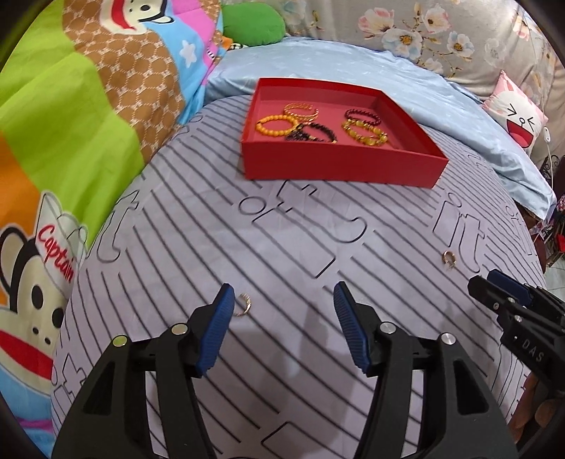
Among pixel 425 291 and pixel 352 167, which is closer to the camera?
pixel 425 291

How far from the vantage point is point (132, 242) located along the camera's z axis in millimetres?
175

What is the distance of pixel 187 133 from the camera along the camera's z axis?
28.8 centimetres

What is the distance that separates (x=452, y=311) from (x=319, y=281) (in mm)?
135

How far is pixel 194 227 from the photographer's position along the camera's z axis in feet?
0.620

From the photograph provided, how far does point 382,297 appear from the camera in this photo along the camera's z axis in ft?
0.513

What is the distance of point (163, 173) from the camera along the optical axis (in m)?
0.232

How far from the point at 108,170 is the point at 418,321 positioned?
14.09 inches

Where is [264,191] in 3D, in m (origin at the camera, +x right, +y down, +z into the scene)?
(-0.018, -0.039, 0.218)

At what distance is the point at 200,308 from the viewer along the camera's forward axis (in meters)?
0.091

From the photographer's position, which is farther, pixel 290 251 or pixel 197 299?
pixel 290 251

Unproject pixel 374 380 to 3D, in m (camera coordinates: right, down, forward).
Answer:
(0.067, 0.109, 0.119)

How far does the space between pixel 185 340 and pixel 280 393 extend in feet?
0.293

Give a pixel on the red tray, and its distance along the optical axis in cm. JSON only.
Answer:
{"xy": [338, 165], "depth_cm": 21.1}

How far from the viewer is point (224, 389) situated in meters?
0.115

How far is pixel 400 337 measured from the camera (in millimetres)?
67

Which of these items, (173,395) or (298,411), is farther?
(298,411)

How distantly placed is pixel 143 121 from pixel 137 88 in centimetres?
6.2
